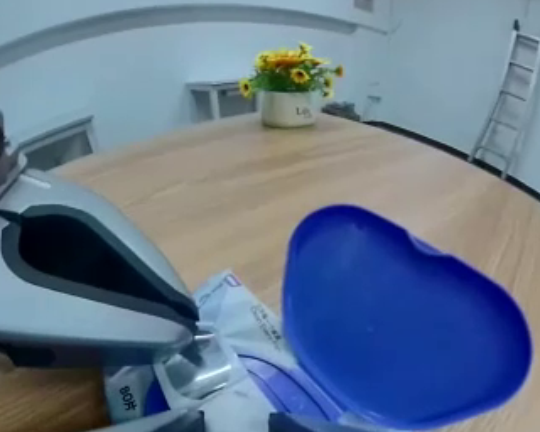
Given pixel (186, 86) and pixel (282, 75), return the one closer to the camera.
pixel (282, 75)
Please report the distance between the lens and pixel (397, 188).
33.1 centimetres
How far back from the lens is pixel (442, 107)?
317.0 centimetres
